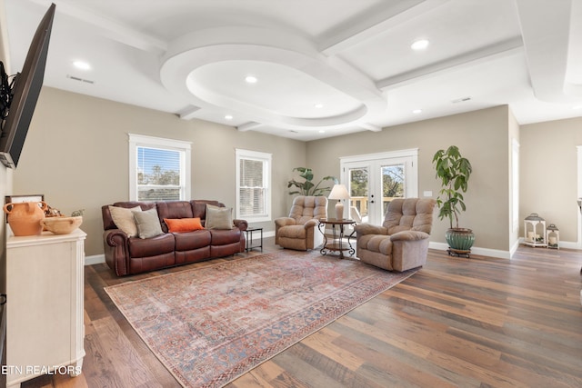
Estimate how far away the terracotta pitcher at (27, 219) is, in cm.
169.1
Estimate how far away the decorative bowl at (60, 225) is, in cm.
171.8
